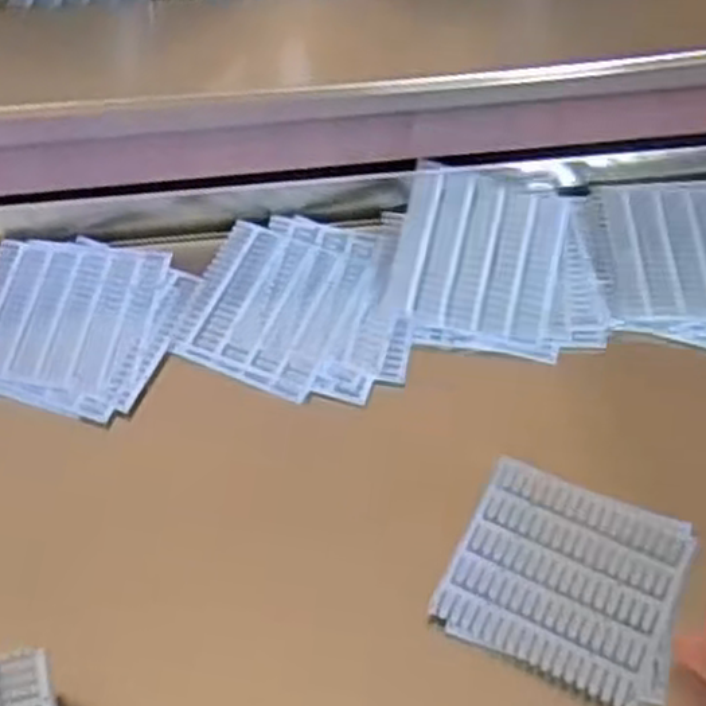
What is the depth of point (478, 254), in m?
0.666
